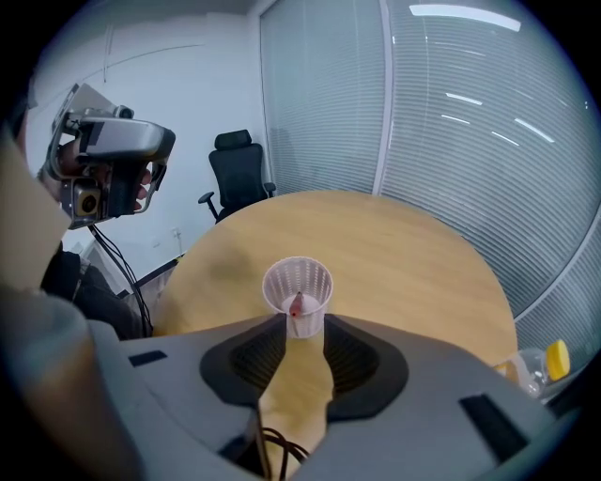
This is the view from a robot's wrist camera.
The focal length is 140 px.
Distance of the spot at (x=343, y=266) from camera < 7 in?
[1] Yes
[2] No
2
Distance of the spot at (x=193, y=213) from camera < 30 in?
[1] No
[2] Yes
1
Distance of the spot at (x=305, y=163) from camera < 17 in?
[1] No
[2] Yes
1
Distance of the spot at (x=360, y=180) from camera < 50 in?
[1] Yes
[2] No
1
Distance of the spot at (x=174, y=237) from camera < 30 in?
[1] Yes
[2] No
2
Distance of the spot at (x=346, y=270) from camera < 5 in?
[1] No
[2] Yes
1
